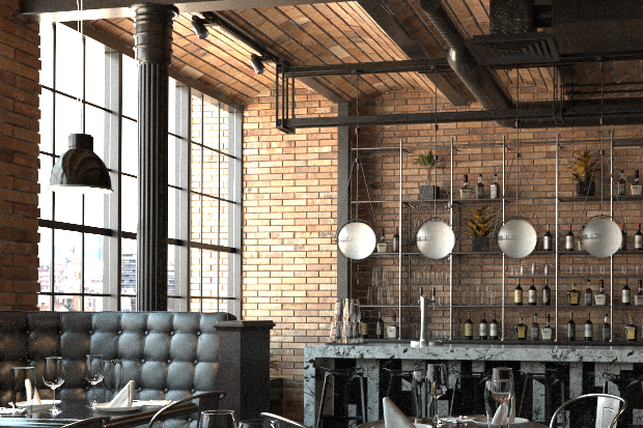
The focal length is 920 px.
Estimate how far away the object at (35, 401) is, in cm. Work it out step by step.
Edges: (15, 402), (61, 402)
Actual size ≈ 21.7 cm
Size in the image = 61 - 15 = 46 px
Distance = focal length · actual size / size in the image = 920 · 21.7 / 46 = 434.0 cm
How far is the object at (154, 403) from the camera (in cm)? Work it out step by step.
Edges: (132, 403), (171, 403)
Actual size ≈ 19.4 cm
Size in the image = 171 - 132 = 39 px
Distance = focal length · actual size / size in the image = 920 · 19.4 / 39 = 457.6 cm
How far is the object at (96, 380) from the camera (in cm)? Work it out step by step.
Edges: (95, 355), (92, 406)
Actual size ≈ 24.7 cm
Size in the image = √((95 - 92)² + (406 - 355)²) = 51 px
Distance = focal length · actual size / size in the image = 920 · 24.7 / 51 = 445.6 cm
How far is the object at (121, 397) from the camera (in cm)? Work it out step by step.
Edges: (93, 408), (134, 381)
Actual size ≈ 23.0 cm
Size in the image = √((134 - 93)² + (408 - 381)²) = 49 px
Distance = focal length · actual size / size in the image = 920 · 23.0 / 49 = 431.8 cm
